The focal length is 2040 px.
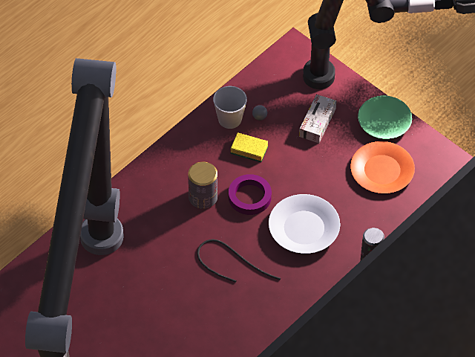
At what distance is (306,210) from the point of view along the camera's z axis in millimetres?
5190

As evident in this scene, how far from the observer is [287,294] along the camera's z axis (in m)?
5.050

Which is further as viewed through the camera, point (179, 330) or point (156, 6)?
point (156, 6)

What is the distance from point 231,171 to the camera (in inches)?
207.27

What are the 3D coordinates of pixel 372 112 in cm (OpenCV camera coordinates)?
(35.6, -17.3, 537.3)

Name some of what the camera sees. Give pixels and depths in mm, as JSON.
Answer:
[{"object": "cup", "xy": [230, 105], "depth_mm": 5364}]

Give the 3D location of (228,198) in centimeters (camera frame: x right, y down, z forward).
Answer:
(-2.2, 5.2, 520.4)

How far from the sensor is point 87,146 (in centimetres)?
462.3

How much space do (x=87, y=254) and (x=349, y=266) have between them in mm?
656

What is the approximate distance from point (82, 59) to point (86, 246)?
606 millimetres

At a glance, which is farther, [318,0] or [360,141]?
[318,0]

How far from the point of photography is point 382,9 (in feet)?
17.039

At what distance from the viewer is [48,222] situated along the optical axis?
19.882 feet

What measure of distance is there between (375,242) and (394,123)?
483 millimetres

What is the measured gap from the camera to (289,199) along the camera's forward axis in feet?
17.027

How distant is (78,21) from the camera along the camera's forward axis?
21.356ft

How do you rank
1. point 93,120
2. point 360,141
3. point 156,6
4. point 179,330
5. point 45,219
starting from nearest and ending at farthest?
point 93,120, point 179,330, point 360,141, point 45,219, point 156,6

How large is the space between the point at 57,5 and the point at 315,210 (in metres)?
1.691
